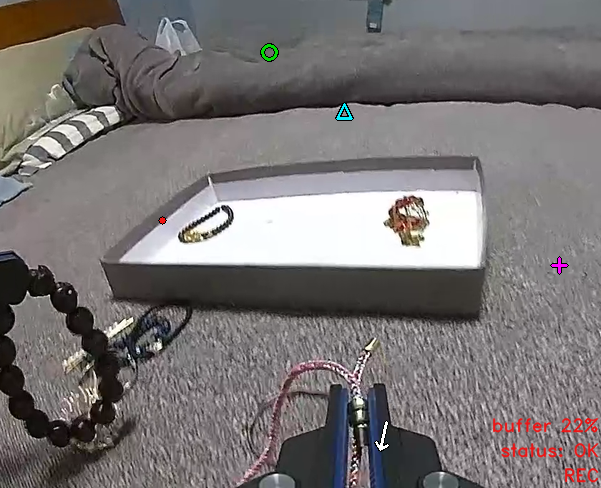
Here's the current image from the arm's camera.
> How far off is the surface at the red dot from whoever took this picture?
I'd say 16.7 inches.
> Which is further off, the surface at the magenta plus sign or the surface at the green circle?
The surface at the green circle lies farther out.
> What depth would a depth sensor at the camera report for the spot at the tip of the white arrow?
Close to 3.5 inches.
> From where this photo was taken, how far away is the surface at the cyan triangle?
Estimated at 30.7 inches.
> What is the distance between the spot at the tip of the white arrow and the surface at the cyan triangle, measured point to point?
Approximately 29.5 inches.
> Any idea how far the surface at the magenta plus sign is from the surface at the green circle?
approx 35.8 inches
